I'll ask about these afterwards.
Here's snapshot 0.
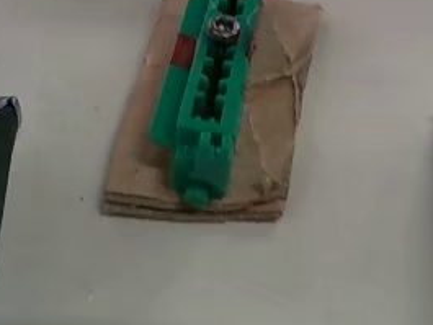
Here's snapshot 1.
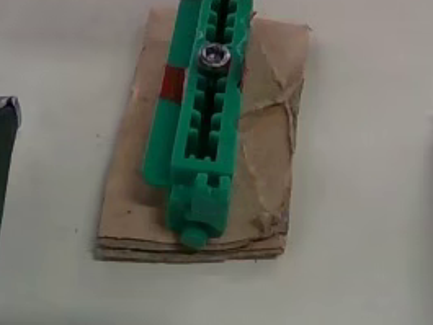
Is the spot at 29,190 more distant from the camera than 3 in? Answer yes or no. Yes
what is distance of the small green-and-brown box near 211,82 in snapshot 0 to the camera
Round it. About 4 in
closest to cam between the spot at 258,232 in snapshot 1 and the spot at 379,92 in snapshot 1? The spot at 258,232 in snapshot 1
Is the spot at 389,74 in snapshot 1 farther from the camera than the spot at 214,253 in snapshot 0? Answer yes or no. Yes
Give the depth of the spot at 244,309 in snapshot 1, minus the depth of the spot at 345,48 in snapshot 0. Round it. -1 in
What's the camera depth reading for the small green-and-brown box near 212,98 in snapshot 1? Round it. About 4 in
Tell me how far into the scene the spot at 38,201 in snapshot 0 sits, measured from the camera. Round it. About 4 in
